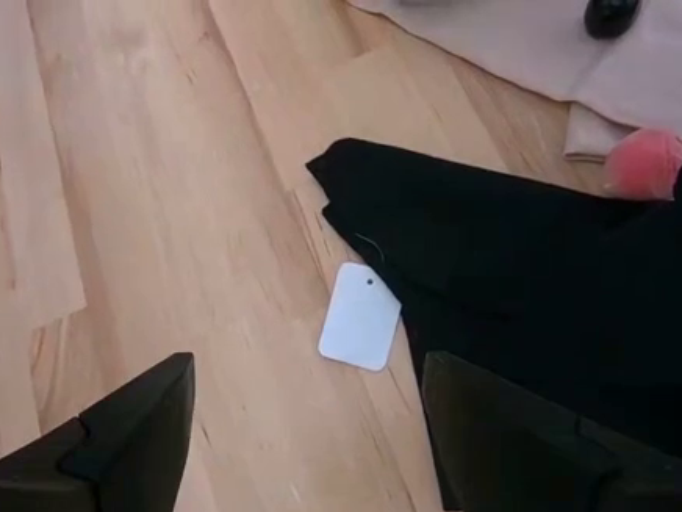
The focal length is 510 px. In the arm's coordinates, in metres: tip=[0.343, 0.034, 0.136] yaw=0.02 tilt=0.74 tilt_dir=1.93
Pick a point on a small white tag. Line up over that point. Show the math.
Small white tag: pixel (362, 315)
Spot straight below the gripper: (383, 423)
Gap right in the picture ≈ -0.007 m
Gap up in the picture ≈ 0.054 m
Picture right, in the arm's axes = (cos(yaw), sin(yaw)) = (cos(0.02), sin(0.02)) = (1.000, 0.020)
Picture up, in the arm's axes = (-sin(yaw), cos(yaw)) = (-0.020, 1.000)
Move = gap right * picture right + gap up * picture up = -0.007 * (1.000, 0.020) + 0.054 * (-0.020, 1.000) = (-0.008, 0.054) m
New position = tip + move = (0.343, 0.034) + (-0.008, 0.054) = (0.335, 0.088) m
Length of the move = sqrt((-0.008)^2 + 0.054^2) = 0.055 m
Lined up already (within 0.02 m)? 0.055 >= 0.02, so no
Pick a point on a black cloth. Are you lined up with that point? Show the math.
Black cloth: pixel (592, 295)
Spot straight below the gripper: (383, 423)
Gap right in the picture ≈ 0.099 m
Gap up in the picture ≈ 0.055 m
Picture right, in the arm's axes = (cos(yaw), sin(yaw)) = (cos(0.02), sin(0.02)) = (1.000, 0.020)
Picture up, in the arm's axes = (-sin(yaw), cos(yaw)) = (-0.020, 1.000)
Move = gap right * picture right + gap up * picture up = 0.099 * (1.000, 0.020) + 0.055 * (-0.020, 1.000) = (0.098, 0.057) m
New position = tip + move = (0.343, 0.034) + (0.098, 0.057) = (0.441, 0.091) m
Length of the move = sqrt(0.098^2 + 0.057^2) = 0.113 m
Lined up (within 0.02 m)? 0.113 >= 0.02, so no
